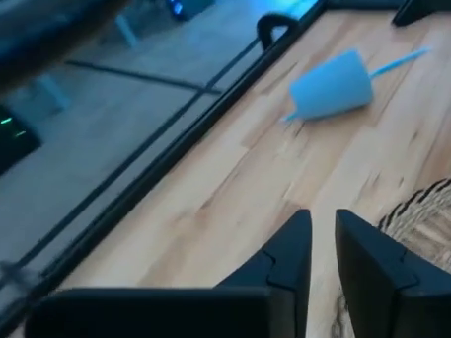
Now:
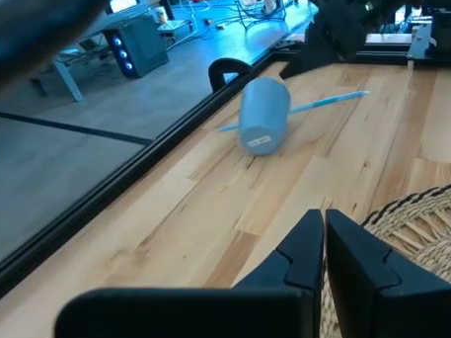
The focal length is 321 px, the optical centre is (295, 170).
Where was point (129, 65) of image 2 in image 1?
[178, 7]
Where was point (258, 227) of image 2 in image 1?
[305, 198]
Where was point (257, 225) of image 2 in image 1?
[304, 196]
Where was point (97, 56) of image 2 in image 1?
[147, 0]
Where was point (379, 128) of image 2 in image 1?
[434, 94]
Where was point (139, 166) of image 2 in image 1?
[195, 131]
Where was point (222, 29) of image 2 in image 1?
out of view
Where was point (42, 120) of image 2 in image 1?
[105, 66]
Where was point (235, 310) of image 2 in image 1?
on the gripper
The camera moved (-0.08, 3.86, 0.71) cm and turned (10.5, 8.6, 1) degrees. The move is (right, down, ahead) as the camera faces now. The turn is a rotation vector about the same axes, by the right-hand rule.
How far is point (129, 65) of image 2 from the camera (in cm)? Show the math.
Match in image 1: (178, 7)
Lens distortion: small
With the camera's turn undone = (178, 7) rotated by (-10.5, -8.6, -1) degrees = (129, 70)
Disparity in y = 70 - 65 = 5 px, too small to triangulate
Depth ~ 333.2 cm
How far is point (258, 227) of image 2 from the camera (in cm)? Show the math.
Match in image 1: (305, 198)
Lens distortion: small
With the camera's turn undone = (305, 198) rotated by (-10.5, -8.6, -1) degrees = (257, 260)
Disparity in y = 260 - 227 = 33 px
Pixels from centre = 260 - 170 = 90 px
Depth = (focal length * move down - pixels from centre * move ahead) / disparity = (321 * 3.86 - 90 * 0.71) / 33 = (1239.06 - 63.9) / 33 = 1175.16 / 33 = 35.6 cm
